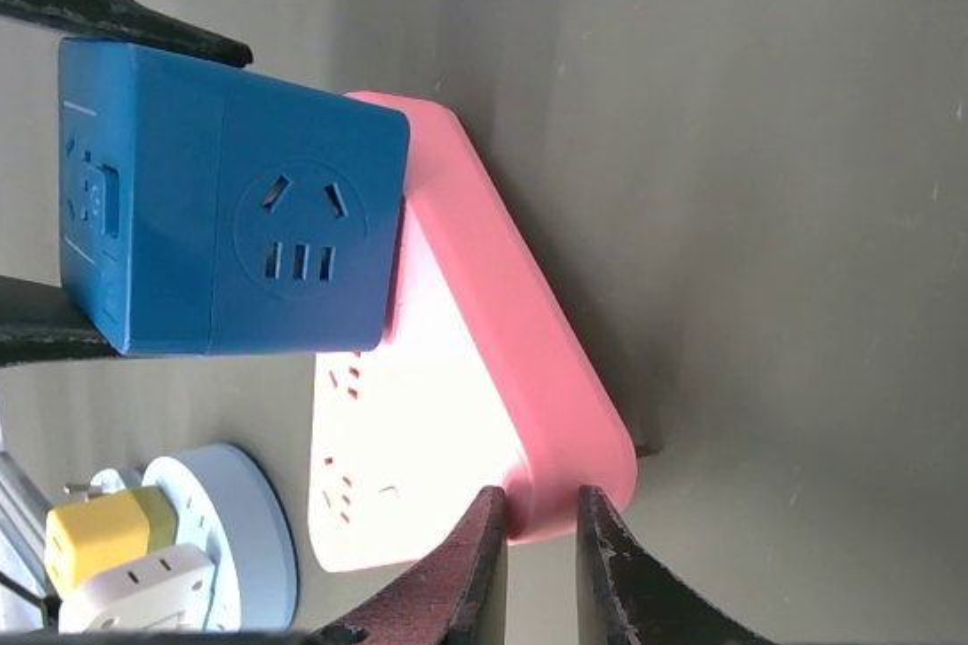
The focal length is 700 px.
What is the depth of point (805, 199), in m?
0.146
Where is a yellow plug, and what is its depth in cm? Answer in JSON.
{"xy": [103, 533], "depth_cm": 29.9}
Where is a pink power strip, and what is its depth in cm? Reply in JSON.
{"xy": [478, 393], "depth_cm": 16.3}
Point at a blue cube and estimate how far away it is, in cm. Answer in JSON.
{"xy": [230, 196], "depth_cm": 14.9}
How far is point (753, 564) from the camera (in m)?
0.168
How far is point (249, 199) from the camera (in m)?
0.152
